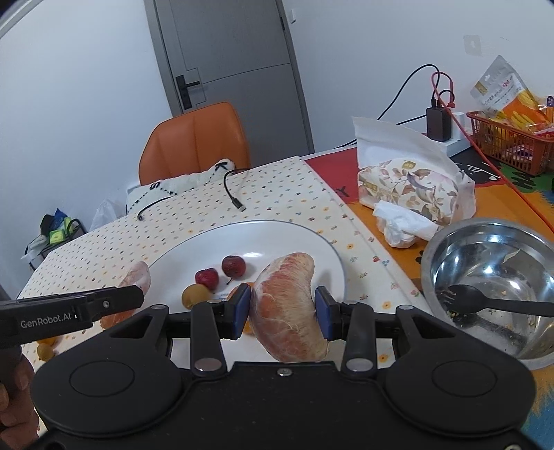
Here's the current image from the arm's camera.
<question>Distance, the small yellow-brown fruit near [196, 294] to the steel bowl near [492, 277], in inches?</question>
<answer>That's roughly 10.5 in.</answer>
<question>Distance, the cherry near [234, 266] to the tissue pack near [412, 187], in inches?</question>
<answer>That's roughly 8.2 in.</answer>
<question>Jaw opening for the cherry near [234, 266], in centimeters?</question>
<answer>I'd put it at 2.5 cm.</answer>
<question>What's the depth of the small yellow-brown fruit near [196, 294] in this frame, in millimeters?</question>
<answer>223 mm from the camera.</answer>
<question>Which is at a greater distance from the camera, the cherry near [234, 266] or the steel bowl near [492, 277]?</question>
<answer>That's the cherry.</answer>
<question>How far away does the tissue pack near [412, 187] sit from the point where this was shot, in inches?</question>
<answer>Its depth is about 10.2 in.</answer>
